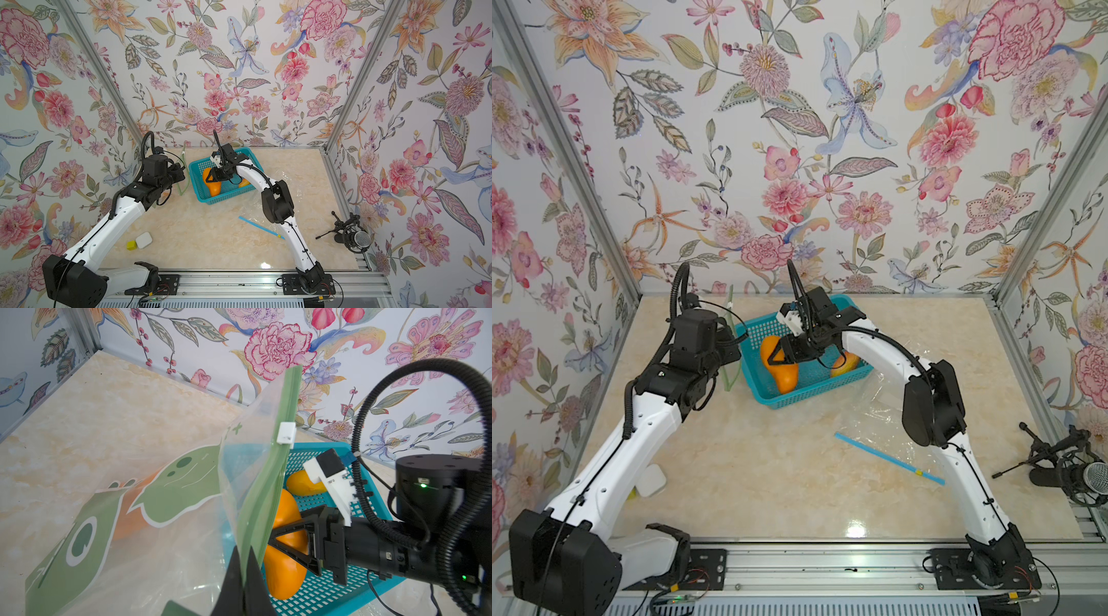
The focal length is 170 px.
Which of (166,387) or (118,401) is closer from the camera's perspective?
(118,401)

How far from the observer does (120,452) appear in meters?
0.332

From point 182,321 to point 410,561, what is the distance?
20.42 inches

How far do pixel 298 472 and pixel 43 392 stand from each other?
58.2 centimetres

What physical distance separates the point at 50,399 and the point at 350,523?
54.4 centimetres

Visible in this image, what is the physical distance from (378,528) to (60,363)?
653 millimetres

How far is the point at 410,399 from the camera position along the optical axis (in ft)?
1.447

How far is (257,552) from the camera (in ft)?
0.270

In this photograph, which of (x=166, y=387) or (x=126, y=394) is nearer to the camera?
(x=126, y=394)

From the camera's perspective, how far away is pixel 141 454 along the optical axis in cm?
34.3

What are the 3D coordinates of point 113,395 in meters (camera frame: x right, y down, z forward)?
(-0.285, -0.130, 0.379)

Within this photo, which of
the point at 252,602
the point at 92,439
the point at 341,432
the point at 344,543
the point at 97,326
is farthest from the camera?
the point at 341,432

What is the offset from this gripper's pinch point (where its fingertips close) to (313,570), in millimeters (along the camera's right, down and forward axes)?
(88, 82, 122)

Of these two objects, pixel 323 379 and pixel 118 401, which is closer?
pixel 118 401

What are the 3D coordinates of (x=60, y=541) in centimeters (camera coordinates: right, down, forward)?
(-26.7, 11.3, 25.1)

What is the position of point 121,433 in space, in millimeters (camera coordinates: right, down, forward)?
(-246, -45, 347)

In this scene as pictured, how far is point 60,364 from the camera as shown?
0.392 meters

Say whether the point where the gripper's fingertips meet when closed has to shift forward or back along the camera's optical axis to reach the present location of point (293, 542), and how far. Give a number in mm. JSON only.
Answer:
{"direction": "forward", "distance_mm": 149}

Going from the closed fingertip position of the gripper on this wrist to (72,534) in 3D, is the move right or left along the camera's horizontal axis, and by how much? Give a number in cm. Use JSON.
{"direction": "left", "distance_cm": 25.7}

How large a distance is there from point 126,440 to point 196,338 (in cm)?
26.1

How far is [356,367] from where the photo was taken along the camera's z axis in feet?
1.301

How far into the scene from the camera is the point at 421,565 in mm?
165

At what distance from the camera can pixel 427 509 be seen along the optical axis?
0.157m

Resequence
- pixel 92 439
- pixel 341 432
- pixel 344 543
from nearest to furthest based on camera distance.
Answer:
pixel 344 543 → pixel 92 439 → pixel 341 432

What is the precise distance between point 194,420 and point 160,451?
0.109 meters

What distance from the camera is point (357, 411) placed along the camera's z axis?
491mm

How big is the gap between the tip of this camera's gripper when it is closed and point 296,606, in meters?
0.236
